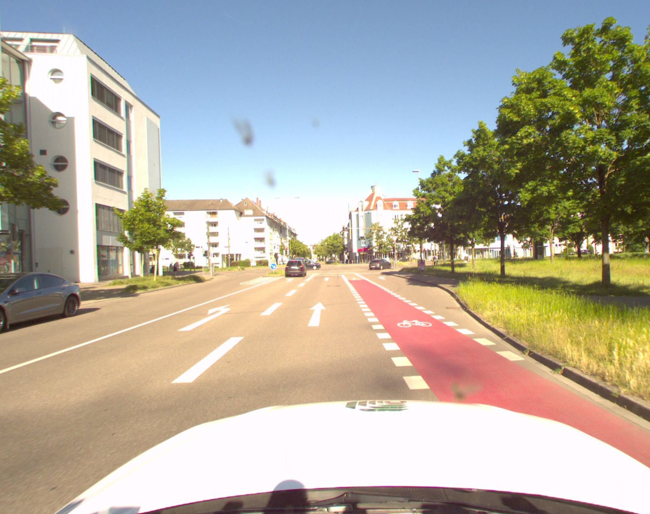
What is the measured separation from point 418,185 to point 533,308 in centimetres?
2282

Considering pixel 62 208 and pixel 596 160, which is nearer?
pixel 596 160

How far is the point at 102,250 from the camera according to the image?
35.6m

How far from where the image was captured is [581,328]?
540 centimetres

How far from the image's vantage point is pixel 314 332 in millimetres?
8322

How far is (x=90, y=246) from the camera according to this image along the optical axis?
110ft

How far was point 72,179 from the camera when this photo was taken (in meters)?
33.4

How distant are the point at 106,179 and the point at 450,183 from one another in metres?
30.4

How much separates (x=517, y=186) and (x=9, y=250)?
19.3 meters

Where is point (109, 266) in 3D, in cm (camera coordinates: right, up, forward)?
(-1901, -86, 3650)

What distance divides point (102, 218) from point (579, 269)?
127 feet

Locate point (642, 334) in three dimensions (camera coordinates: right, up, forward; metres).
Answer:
(4.23, -1.02, 4.45)

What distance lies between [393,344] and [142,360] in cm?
420

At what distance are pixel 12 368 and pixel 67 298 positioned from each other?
7.06m

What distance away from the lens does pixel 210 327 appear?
31.0 ft

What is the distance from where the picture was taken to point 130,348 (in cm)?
744

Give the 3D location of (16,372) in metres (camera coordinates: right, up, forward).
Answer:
(-4.42, -1.67, 6.06)

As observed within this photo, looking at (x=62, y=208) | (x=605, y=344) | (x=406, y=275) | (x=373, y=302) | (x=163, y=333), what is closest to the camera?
(x=605, y=344)

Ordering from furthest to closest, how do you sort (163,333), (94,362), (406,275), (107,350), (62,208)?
(406,275)
(62,208)
(163,333)
(107,350)
(94,362)

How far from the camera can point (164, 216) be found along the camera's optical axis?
2805 centimetres

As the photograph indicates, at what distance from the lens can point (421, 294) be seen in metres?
16.3

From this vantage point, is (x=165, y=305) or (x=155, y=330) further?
(x=165, y=305)

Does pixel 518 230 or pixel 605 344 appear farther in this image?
pixel 518 230
